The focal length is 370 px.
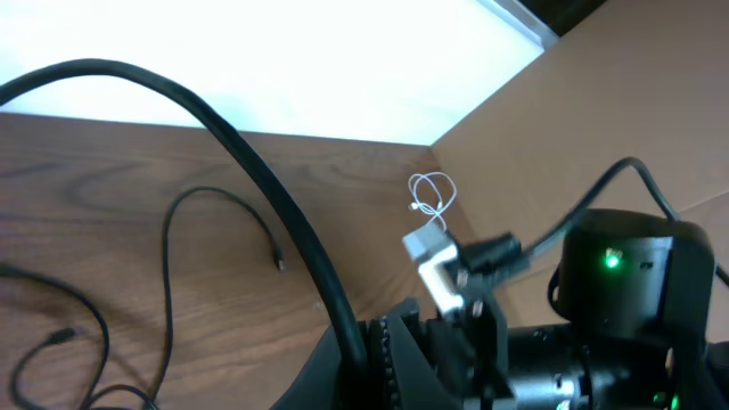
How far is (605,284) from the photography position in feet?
0.642

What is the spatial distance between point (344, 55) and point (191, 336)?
1.397 ft

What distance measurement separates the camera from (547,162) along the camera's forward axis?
0.809 m

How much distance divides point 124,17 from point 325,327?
1.431 feet

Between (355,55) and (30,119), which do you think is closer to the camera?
(30,119)

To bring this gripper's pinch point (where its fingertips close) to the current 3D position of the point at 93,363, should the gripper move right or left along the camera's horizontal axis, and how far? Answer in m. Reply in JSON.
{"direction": "left", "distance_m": 0.257}

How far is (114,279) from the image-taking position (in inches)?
15.33

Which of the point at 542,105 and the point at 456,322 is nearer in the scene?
the point at 456,322

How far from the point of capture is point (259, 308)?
1.572ft

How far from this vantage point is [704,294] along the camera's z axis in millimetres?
181

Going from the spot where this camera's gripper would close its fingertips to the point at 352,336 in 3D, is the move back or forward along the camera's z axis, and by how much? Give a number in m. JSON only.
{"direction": "back", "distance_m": 0.024}

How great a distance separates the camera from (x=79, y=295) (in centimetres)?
36.3

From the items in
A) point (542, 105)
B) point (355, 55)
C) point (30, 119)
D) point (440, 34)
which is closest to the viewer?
point (30, 119)

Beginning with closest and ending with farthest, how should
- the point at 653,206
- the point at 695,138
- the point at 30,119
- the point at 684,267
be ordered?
the point at 684,267 → the point at 30,119 → the point at 695,138 → the point at 653,206

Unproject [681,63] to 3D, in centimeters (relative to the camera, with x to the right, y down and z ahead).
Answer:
(55.5, -25.1, 64.6)

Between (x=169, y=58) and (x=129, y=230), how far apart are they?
0.670ft

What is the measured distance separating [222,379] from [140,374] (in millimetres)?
83

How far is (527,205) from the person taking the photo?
0.846 meters

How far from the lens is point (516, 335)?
0.230 meters

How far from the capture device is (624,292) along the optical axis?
192 millimetres

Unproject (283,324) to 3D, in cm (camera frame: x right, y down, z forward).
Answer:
(-11.1, 15.7, 48.9)

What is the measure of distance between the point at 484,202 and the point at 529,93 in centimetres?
26.9

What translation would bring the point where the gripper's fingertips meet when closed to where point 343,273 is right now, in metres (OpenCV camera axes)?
(-0.037, 0.077, 0.504)

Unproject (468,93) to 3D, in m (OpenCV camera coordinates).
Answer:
(0.230, -0.252, 0.836)

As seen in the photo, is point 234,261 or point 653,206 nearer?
point 234,261

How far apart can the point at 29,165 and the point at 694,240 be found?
0.567 meters

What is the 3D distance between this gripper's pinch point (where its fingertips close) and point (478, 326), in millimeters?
124
